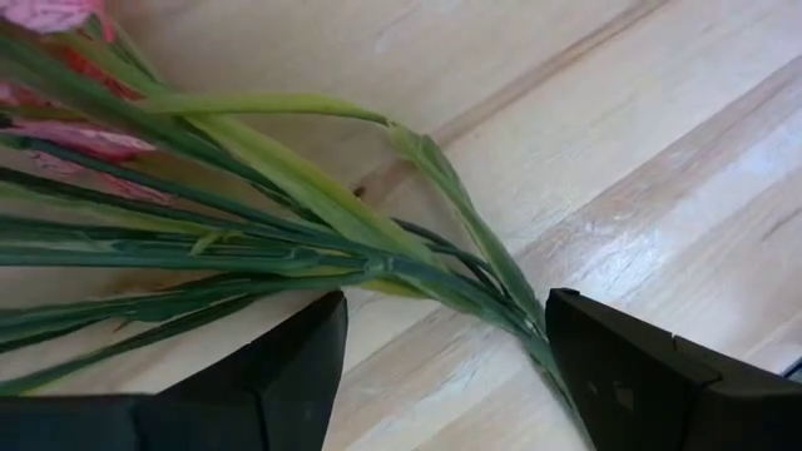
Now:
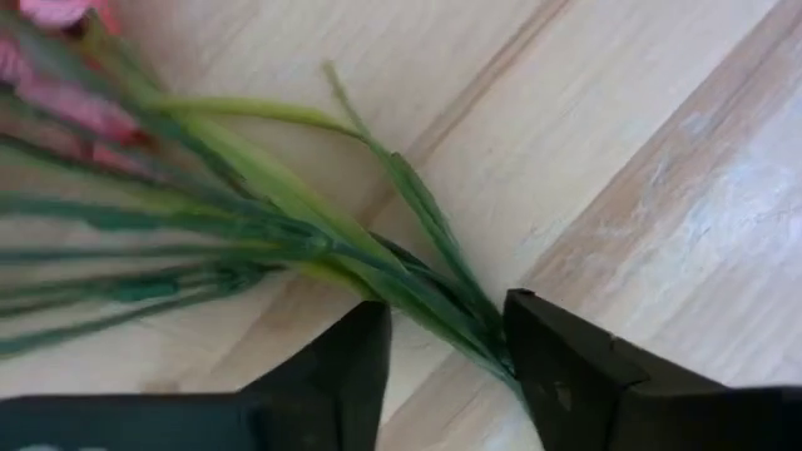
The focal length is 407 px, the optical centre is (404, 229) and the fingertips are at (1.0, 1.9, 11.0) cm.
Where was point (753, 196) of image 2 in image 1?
[689, 227]
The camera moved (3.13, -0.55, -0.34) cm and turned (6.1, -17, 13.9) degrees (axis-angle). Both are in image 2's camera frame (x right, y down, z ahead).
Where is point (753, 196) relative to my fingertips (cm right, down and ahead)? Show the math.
Match in image 1: (689, 227)
Lens distortion: small
Corrected for the turn = (689, 227) rotated by (-6.1, 17, -13.9) degrees = (914, 168)
Shift in x = 914 − 753 = 161 px
Pixels from centre = 914 − 404 = 510 px
Depth = (focal length × move right − pixels from centre × move ahead) ÷ shift = (407 × 3.13 − 510 × (-0.34)) ÷ 161 = (1273.91 − (-173.4)) ÷ 161 = 1447.31 ÷ 161 = 9.0 cm
Right of the camera = (x − centre x) × depth ÷ focal length = (753 − 404) × 9.0 ÷ 407 = 7.7 cm
Down from the camera = (y − centre y) × depth ÷ focal length = (196 − 229) × 9.0 ÷ 407 = -0.7 cm
From the fingertips = (right, down, depth) − fingertips = (7.7, -0.7, 9.0) − (1.0, 1.9, 11.0) = (6.7, -2.6, -2.0) cm
Between the fingers? no
